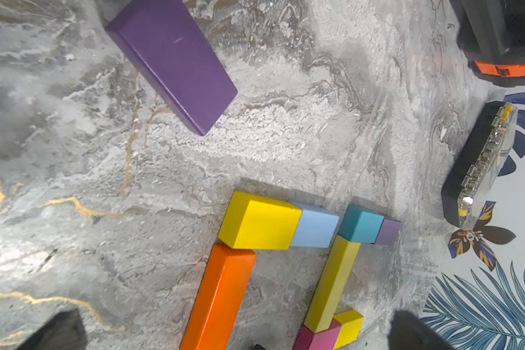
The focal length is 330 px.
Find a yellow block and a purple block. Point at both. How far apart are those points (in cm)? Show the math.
Yellow block: pixel (260, 220), depth ~ 20.4 cm
Purple block: pixel (154, 30), depth ~ 12.7 cm
Difference across the image ~ 9.7 cm
Depth difference = 20.4 - 12.7 = 7.7 cm
Straight-line distance = sqrt(difference across the image**2 + depth difference**2) = sqrt(9.7**2 + 7.7**2) = 12.4 cm
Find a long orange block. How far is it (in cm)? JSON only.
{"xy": [228, 270], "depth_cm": 19.9}
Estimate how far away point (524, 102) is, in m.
0.689
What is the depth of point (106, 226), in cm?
15.2
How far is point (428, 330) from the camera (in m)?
0.082
